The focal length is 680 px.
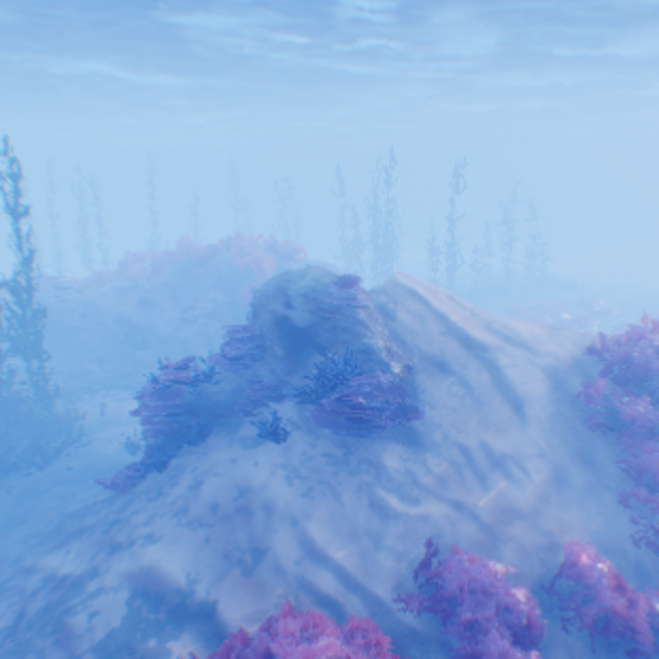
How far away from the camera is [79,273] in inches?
2419

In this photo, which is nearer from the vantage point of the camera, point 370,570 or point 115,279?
point 370,570

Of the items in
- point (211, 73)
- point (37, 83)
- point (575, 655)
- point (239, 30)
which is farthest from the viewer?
point (37, 83)

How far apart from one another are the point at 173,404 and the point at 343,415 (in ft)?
12.1

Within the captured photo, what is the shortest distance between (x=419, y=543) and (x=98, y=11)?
24432mm

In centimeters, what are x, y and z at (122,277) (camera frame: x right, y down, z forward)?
(-830, -196, 2927)

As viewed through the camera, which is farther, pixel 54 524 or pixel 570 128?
pixel 570 128

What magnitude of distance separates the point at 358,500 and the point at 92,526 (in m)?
4.57

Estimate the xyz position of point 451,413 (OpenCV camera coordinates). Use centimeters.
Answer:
(216, 150, 1154)

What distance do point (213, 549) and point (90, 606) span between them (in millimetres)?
1821

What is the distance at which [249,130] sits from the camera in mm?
75689

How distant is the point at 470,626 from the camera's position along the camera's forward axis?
8.49 meters

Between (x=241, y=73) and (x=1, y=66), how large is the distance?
12.0 meters

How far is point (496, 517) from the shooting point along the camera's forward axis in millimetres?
10039

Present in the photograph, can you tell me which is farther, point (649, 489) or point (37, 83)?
point (37, 83)

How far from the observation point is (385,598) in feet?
29.6

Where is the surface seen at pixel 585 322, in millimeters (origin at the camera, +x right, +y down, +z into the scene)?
(11651, -245, 29728)

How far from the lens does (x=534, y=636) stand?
323 inches

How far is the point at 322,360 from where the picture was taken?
1267cm

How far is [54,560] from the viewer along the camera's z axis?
36.7 ft

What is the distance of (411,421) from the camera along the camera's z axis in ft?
37.4

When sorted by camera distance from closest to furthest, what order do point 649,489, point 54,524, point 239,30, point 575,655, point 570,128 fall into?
point 575,655 < point 649,489 < point 54,524 < point 239,30 < point 570,128

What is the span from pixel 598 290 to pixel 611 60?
13.2 meters
